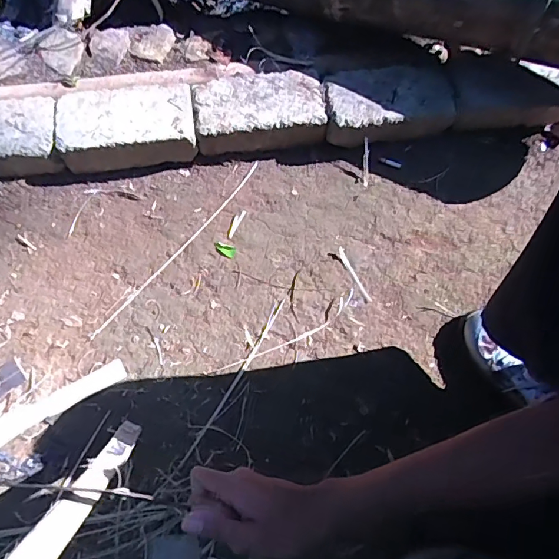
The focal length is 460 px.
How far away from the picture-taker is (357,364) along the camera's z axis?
0.673m

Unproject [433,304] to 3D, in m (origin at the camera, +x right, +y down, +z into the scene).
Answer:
(0.235, 0.038, 0.709)

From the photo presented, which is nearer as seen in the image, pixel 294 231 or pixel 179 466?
pixel 179 466

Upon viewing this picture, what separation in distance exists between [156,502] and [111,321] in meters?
0.262

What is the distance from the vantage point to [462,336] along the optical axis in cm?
67.0

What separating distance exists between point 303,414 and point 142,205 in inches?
16.43

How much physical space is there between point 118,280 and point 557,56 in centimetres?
72.2

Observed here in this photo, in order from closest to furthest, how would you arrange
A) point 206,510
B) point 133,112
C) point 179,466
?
point 206,510
point 179,466
point 133,112

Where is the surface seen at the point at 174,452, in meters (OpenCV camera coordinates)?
(-0.142, 0.233, 0.621)

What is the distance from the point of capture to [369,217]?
756 millimetres

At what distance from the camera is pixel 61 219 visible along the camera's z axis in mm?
746

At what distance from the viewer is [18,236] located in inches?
28.85

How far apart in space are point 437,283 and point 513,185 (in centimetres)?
22.8

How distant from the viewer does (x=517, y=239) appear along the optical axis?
0.748 meters

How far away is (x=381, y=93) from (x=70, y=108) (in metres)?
0.490

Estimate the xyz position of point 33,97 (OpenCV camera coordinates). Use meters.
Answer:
(-0.390, -0.289, 0.739)

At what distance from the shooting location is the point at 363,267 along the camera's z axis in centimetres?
72.8

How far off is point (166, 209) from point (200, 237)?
77mm

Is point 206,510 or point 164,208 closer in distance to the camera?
point 206,510

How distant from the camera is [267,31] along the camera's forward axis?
78.5cm

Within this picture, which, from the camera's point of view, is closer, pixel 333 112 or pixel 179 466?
pixel 179 466

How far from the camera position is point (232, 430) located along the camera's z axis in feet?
2.078

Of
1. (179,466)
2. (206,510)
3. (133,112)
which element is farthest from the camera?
(133,112)
